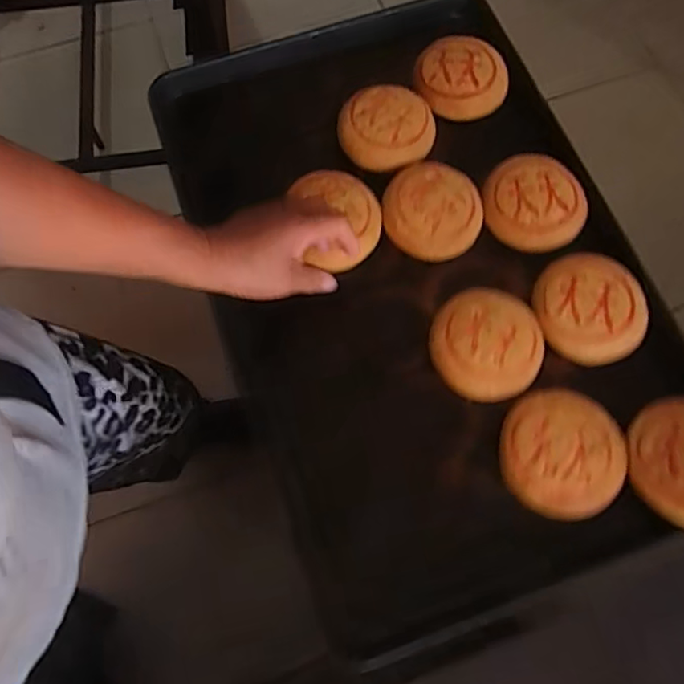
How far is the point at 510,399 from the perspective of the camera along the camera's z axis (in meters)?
0.566

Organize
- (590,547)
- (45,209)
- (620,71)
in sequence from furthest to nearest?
(620,71) > (590,547) > (45,209)

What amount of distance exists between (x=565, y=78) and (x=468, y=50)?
110.9 centimetres

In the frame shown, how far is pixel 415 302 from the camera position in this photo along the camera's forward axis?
0.603m

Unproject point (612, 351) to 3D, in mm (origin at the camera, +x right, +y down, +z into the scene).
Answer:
(245, 6, 559)

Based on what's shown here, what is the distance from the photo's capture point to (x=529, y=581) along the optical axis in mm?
508

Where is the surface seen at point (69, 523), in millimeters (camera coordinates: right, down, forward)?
(-214, 140, 469)

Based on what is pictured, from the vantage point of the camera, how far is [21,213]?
37.3cm

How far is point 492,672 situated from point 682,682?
6.22 inches

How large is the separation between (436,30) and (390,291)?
0.316 meters

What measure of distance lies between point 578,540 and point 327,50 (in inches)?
22.05

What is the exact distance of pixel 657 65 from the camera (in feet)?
5.111

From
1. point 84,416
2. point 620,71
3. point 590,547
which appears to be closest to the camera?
point 590,547

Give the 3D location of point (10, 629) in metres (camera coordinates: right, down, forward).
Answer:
(-0.221, 0.188, 0.403)

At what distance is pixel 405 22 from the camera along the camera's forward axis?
65.6cm

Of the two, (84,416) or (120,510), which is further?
(120,510)

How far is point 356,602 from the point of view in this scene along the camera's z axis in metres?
0.506

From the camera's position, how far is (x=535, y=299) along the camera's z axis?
22.57 inches

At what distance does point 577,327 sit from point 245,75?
445 millimetres

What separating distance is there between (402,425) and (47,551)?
29.7cm

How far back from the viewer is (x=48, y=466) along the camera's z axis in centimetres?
42.9

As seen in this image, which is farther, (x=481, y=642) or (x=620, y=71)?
(x=620, y=71)

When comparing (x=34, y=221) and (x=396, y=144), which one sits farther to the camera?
(x=396, y=144)
